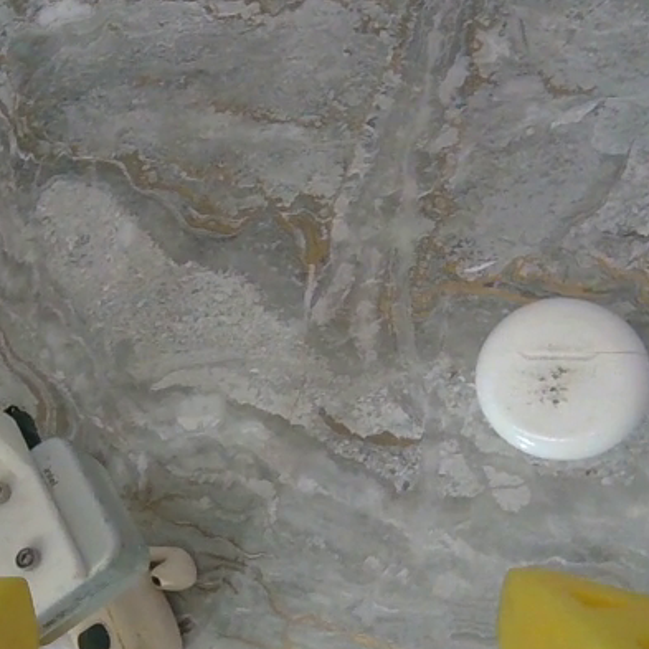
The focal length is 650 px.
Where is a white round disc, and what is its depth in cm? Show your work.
Location: (563, 378)
Endpoints: (564, 299), (564, 459)
Apparent size = 459 − 299 = 160 px
Actual size ≈ 4.8 cm
Depth = focal length × actual size / apparent size = 650 × 4.8 / 160 = 19.5 cm
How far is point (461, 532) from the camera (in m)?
0.22
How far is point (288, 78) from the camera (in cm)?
26.9
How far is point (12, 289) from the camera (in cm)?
33.5
